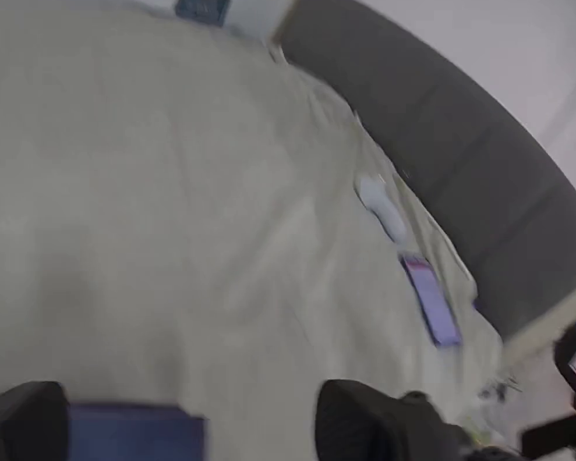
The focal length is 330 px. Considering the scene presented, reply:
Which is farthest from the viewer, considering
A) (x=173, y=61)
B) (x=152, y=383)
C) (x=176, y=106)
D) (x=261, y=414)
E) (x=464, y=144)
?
(x=464, y=144)

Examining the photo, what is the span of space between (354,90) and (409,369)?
676mm

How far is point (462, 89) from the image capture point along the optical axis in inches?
24.22

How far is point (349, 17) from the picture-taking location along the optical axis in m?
0.822

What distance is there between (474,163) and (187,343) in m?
0.615

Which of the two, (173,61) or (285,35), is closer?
(173,61)

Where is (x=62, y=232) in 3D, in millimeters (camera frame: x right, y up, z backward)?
(-196, -1, -242)

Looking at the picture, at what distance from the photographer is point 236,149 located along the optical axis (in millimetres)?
474

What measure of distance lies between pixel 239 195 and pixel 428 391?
37.3 cm

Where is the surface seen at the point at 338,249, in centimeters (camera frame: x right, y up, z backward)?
(7.2, -2.7, -47.0)

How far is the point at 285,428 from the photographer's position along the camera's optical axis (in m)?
0.265

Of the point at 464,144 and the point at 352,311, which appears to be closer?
the point at 352,311

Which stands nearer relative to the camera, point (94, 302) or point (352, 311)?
point (94, 302)

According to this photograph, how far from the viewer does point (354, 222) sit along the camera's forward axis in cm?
54.2

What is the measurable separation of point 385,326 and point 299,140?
35.8 cm

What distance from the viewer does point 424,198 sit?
2.234ft

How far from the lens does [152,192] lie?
334mm

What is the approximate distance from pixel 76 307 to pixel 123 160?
188 mm

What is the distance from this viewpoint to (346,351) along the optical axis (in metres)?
0.365

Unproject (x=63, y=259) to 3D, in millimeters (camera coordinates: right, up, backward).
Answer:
(-185, -25, -230)

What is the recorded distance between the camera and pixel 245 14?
102.5cm

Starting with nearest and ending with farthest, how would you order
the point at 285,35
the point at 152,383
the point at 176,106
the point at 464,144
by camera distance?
1. the point at 152,383
2. the point at 176,106
3. the point at 464,144
4. the point at 285,35

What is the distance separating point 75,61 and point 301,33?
77.0 cm
